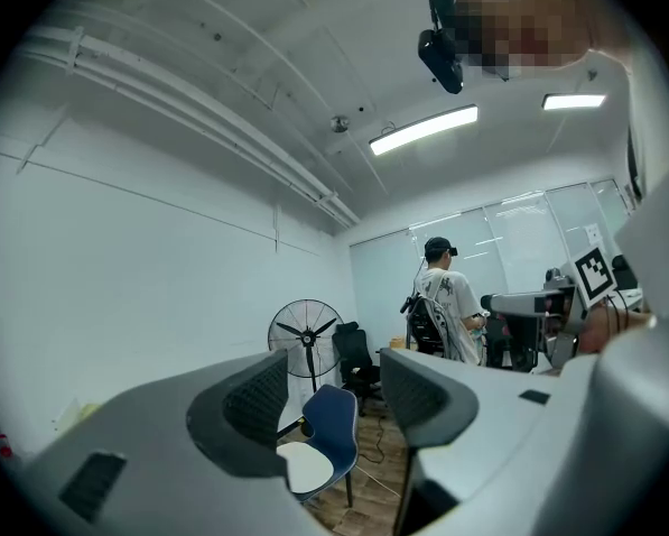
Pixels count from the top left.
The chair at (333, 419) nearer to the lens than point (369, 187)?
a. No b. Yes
b.
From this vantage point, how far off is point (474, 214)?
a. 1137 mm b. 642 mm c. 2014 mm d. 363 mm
c.
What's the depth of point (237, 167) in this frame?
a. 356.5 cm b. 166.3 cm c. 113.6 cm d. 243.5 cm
b.
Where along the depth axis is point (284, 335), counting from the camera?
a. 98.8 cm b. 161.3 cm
b.
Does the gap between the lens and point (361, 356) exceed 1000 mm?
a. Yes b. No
a.
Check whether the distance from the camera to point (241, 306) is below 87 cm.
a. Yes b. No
b.
